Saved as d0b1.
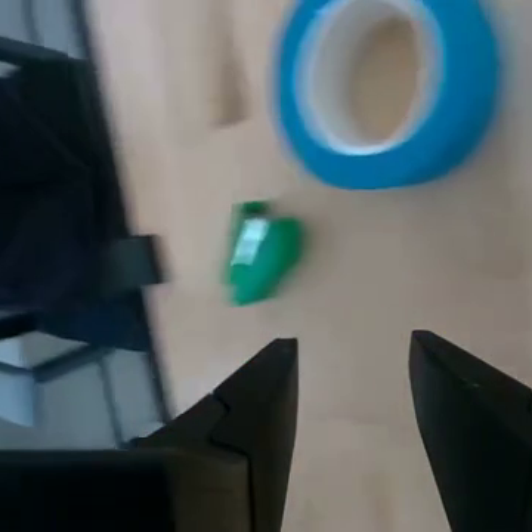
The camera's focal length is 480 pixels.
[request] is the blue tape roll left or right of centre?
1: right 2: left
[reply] 1
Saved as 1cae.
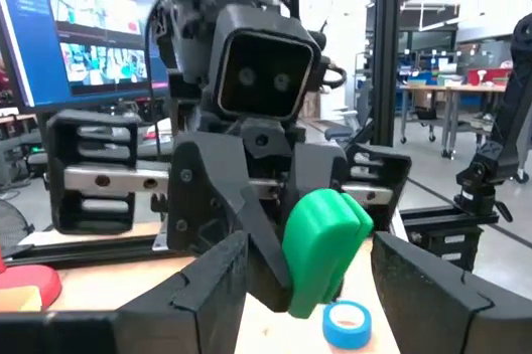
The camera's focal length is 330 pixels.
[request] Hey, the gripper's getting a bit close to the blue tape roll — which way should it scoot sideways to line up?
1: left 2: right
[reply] 2
